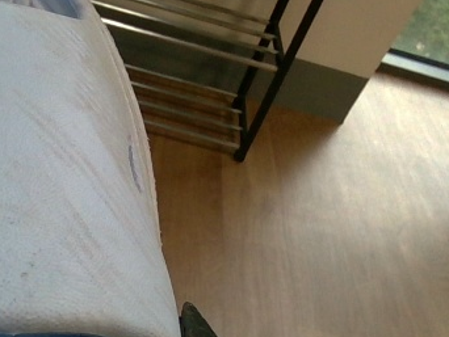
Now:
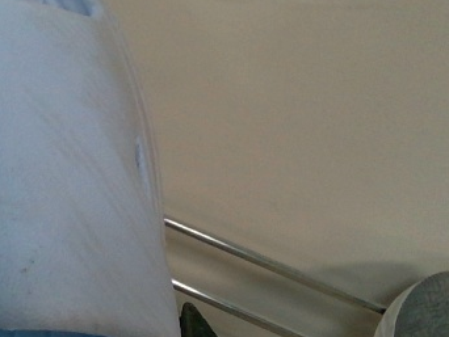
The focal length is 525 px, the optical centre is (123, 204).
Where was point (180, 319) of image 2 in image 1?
on the gripper
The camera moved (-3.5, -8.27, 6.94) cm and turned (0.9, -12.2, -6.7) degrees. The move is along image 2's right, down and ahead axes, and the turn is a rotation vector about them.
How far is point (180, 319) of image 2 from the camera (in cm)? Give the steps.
Same point in image 1: it moves with the camera, so can't triangulate
Depth by eye: about 8.5 cm
